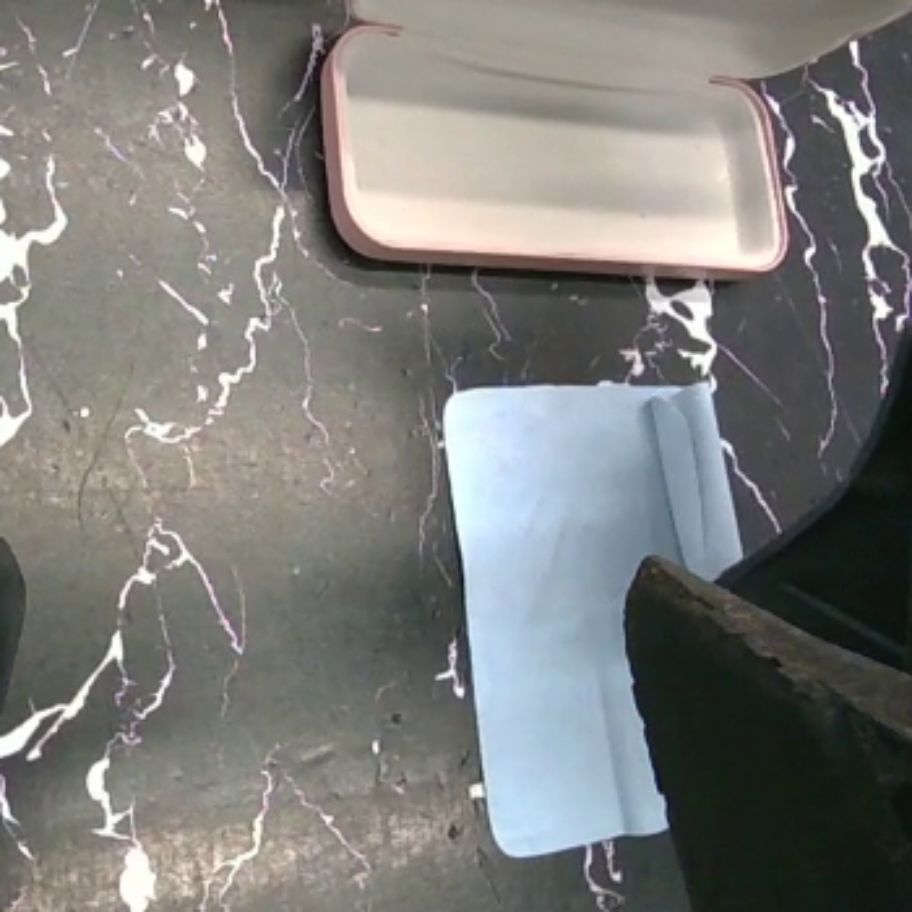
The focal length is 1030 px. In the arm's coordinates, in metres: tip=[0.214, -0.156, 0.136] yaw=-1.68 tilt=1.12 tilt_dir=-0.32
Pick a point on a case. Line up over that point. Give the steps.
Case: pixel (538, 105)
Going straight down, the gripper lands at: (141, 610)
Offset right in the picture ≈ 0.121 m
Offset up in the picture ≈ 0.163 m
Picture right, in the arm's axes = (cos(yaw), sin(yaw)) = (cos(-1.68), sin(-1.68)) = (-0.109, -0.994)
Picture up, in the arm's axes = (-sin(yaw), cos(yaw)) = (0.994, -0.109)
Move = offset right × picture right + offset up × picture up = 0.121 × (-0.109, -0.994) + 0.163 × (0.994, -0.109) = (0.149, -0.138) m
Goal = tip + move = (0.214, -0.156) + (0.149, -0.138) = (0.363, -0.294) m
Distance to move = √(0.149² + (-0.138)²) = 0.203 m
Lined up to begin with (within 0.02 m)? 0.203 ≥ 0.02, so no
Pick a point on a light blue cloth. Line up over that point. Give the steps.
Light blue cloth: pixel (577, 483)
Going straight down, the gripper lands at: (141, 610)
Offset right in the picture ≈ 0.133 m
Offset up in the picture ≈ 0.041 m
Picture right, in the arm's axes = (cos(yaw), sin(yaw)) = (cos(-1.68), sin(-1.68)) = (-0.109, -0.994)
Picture up, in the arm's axes = (-sin(yaw), cos(yaw)) = (0.994, -0.109)
Move = offset right × picture right + offset up × picture up = 0.133 × (-0.109, -0.994) + 0.041 × (0.994, -0.109) = (0.026, -0.137) m
Goal = tip + move = (0.214, -0.156) + (0.026, -0.137) = (0.240, -0.293) m
Distance to move = √(0.026² + (-0.137)²) = 0.139 m
Lined up to begin with (within 0.02 m)? 0.139 ≥ 0.02, so no
